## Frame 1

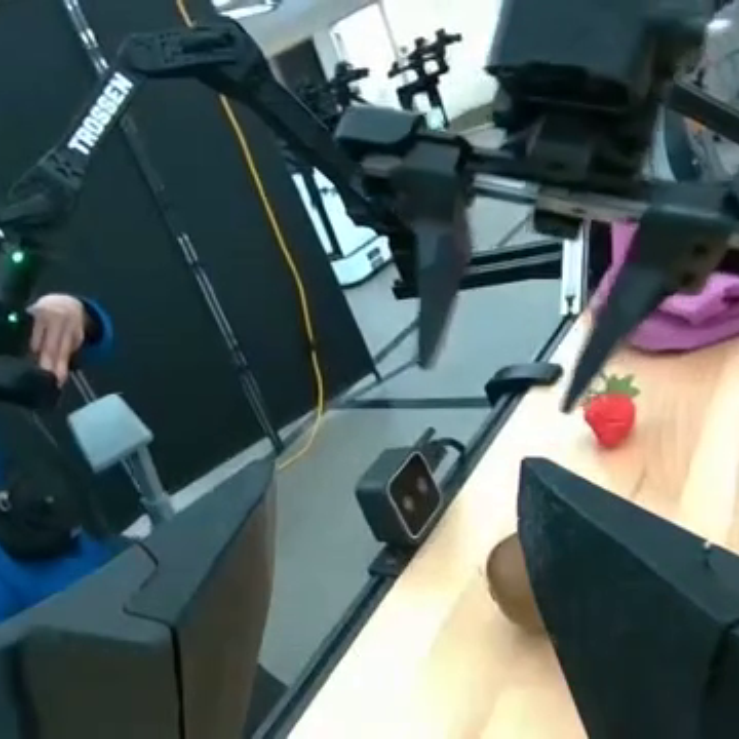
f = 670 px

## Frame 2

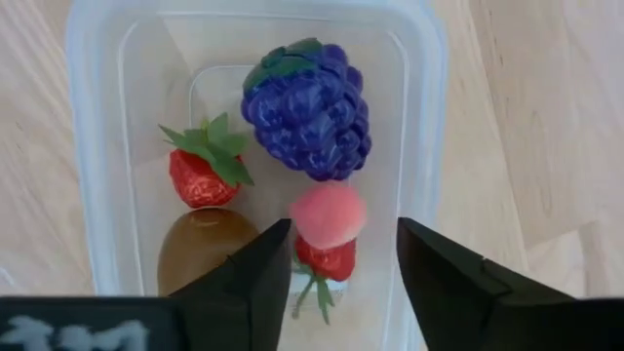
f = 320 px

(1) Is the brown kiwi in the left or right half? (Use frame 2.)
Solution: left
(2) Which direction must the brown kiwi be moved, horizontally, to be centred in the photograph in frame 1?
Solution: left
